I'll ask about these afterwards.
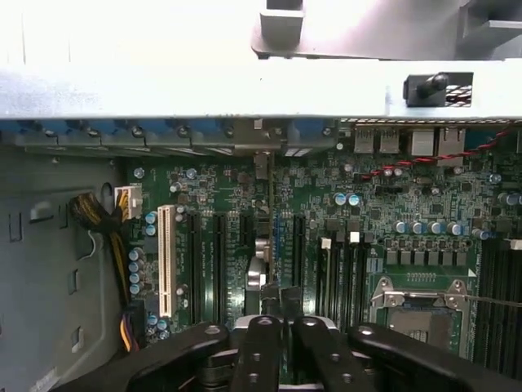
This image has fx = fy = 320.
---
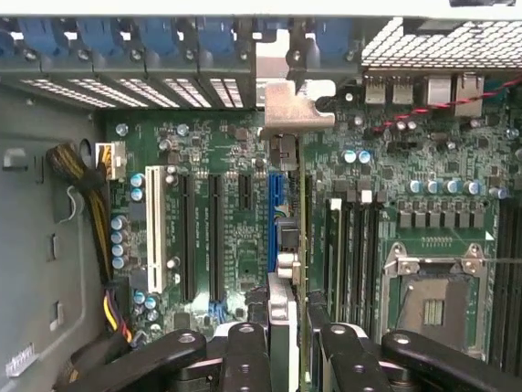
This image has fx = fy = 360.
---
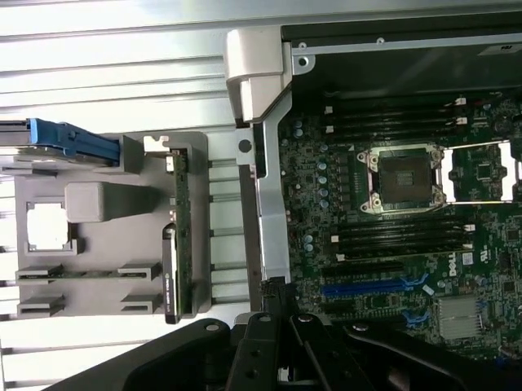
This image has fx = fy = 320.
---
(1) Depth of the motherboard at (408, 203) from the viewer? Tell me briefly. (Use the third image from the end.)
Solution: Its depth is about 24.1 cm.
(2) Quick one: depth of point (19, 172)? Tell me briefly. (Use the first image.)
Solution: Estimated at 15.4 cm.
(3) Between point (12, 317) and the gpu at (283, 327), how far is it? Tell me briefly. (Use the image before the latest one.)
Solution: Best guess: 12.9 cm.
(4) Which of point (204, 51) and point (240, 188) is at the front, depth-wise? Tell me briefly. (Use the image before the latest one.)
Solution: Point (204, 51), I think.
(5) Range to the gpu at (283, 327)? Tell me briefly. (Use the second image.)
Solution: I'd say 12.2 cm.
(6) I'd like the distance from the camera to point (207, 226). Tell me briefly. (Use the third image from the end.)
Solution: Roughly 25.1 cm from the viewpoint.
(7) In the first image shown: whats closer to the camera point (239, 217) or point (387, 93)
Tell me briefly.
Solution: Point (387, 93), it seems.
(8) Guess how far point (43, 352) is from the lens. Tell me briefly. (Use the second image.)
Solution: Its depth is about 18.7 cm.
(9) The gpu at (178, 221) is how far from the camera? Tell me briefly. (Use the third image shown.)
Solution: It's 29.0 cm away.
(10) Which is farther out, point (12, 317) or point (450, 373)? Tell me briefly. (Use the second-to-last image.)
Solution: Point (12, 317) is deeper.
